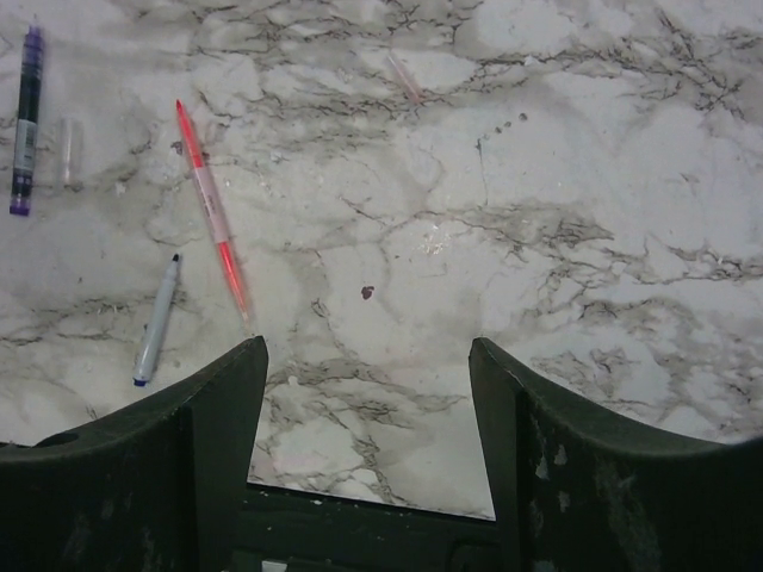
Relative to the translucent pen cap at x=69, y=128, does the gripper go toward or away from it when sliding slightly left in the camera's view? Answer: Toward.
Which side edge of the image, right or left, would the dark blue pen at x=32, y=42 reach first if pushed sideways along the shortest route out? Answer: Left.
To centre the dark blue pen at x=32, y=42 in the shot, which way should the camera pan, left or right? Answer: Left.
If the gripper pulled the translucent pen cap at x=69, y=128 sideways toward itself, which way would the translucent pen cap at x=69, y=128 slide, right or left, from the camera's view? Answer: Right.
